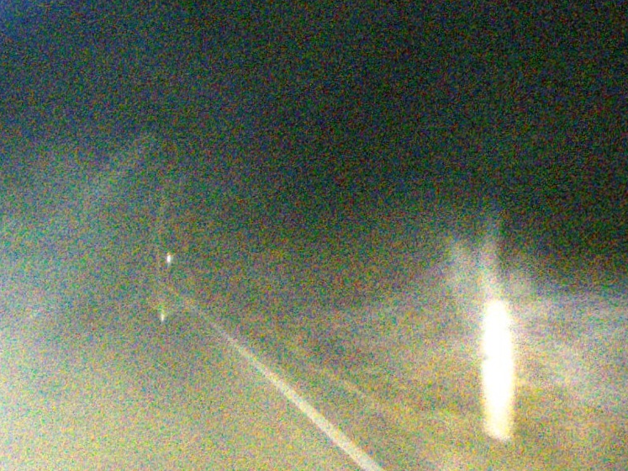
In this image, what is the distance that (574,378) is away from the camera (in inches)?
515

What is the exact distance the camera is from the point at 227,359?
17.6 m

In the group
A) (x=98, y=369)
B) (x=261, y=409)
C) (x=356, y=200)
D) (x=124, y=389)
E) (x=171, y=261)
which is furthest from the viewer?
(x=171, y=261)

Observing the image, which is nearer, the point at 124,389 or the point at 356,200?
the point at 124,389

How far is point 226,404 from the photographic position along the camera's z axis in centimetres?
1297

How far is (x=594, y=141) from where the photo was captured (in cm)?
2023

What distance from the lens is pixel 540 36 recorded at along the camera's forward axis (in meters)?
23.0

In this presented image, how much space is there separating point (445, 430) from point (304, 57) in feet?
98.3

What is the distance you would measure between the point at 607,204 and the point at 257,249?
43403mm

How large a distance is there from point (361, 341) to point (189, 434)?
10.4m

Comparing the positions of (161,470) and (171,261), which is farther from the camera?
(171,261)

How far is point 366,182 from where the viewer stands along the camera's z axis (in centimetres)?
4170

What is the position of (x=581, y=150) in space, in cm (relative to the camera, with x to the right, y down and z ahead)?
(373, -114, 1976)

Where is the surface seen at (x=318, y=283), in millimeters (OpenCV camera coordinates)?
(122, 1538, 45424)

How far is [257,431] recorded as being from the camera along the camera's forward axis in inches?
441

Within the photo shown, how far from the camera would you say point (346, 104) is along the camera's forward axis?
134ft

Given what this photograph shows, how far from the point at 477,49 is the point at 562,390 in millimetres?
18003

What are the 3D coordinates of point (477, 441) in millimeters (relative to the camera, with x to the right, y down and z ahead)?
(1201, 1467, 10367)

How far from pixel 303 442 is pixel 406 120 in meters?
25.1

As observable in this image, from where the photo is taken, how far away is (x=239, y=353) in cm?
1901

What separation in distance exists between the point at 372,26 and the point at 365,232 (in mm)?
7605

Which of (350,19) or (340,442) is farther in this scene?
(350,19)

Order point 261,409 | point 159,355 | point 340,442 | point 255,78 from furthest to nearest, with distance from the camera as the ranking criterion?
point 255,78
point 159,355
point 261,409
point 340,442
